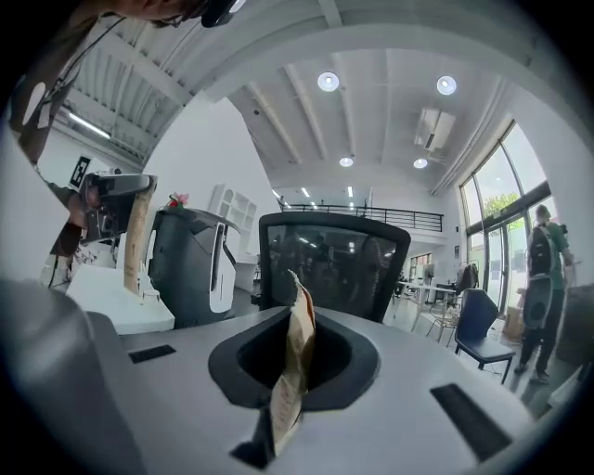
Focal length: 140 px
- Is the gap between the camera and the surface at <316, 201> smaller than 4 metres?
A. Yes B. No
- B.
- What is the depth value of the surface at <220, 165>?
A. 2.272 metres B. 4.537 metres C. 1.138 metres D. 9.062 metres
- A.
